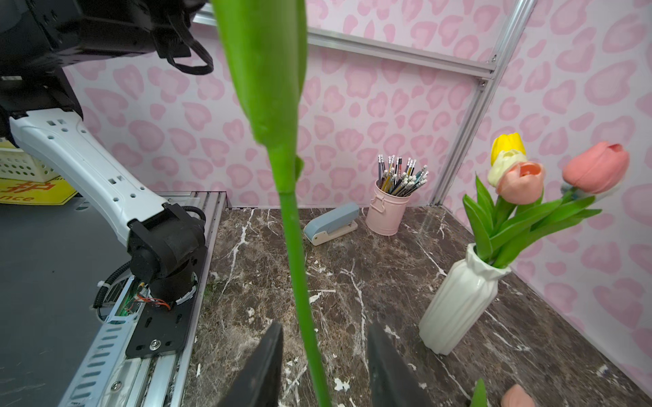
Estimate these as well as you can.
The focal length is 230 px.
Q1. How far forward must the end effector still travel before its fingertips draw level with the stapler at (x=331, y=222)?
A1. Around 16 in forward.

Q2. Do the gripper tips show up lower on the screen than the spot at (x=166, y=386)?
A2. No.

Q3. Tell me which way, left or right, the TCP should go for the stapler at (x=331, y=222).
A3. Hmm, right.

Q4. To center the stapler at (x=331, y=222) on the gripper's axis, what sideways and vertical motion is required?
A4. Move 1 in right and 7 in down.

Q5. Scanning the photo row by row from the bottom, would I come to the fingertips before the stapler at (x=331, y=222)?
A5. Yes.

